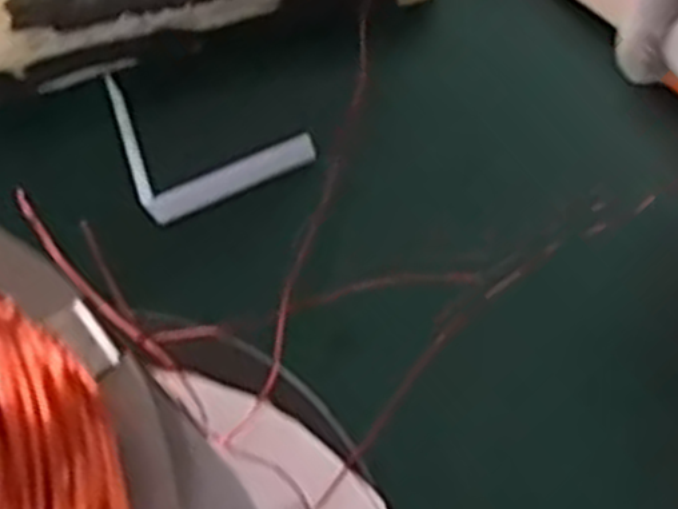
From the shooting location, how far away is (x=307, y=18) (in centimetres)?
40.7

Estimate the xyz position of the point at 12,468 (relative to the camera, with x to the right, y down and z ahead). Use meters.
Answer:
(-0.045, 0.030, 0.164)

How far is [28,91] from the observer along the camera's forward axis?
0.39 meters

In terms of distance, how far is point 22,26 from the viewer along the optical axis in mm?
372

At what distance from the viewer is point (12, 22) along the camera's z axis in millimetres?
373

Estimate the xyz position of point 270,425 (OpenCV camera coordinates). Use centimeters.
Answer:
(-1.8, 4.9, 31.8)

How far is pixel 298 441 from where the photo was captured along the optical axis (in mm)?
316

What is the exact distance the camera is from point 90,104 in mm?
387

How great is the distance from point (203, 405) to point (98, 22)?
13.8cm

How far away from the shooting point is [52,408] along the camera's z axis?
0.569 feet

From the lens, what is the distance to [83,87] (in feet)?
1.27

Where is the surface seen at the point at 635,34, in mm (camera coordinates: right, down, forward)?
(71, -53, 241)

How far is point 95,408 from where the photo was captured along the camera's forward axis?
0.18 metres
